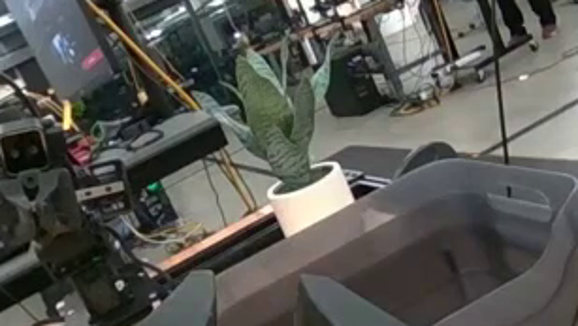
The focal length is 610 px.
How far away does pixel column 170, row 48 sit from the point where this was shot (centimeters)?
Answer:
504.1cm.
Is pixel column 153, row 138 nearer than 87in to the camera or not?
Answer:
Yes.
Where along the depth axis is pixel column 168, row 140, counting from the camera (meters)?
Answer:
1.119m.
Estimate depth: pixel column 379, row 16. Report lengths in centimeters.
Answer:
484.3cm.
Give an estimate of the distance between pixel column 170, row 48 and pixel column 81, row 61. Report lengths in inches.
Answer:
157.1in.
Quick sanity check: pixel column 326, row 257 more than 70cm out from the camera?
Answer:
No.
